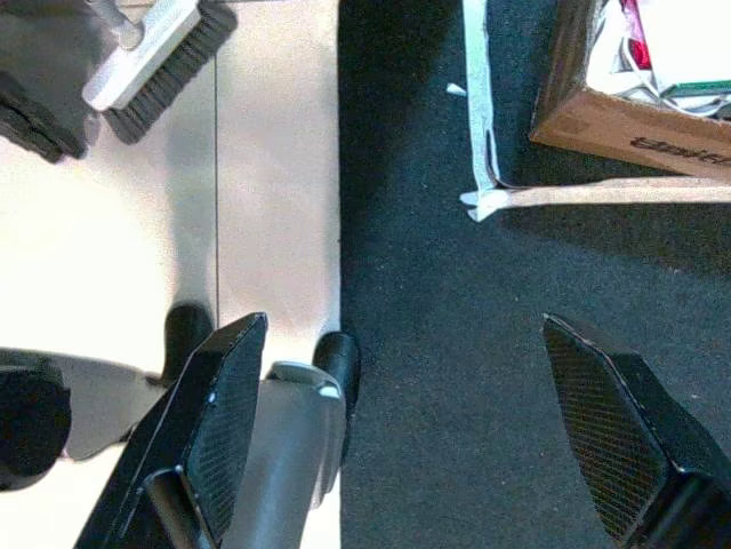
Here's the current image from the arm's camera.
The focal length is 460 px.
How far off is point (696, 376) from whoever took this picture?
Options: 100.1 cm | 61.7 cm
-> 61.7 cm
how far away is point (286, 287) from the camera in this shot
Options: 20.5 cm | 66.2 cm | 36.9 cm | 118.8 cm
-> 66.2 cm
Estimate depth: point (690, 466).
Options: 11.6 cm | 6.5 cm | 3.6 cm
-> 6.5 cm
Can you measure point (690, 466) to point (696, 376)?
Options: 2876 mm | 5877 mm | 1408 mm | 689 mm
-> 689 mm
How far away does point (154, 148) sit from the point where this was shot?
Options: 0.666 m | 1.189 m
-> 0.666 m
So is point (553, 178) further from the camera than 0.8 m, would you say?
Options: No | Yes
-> No
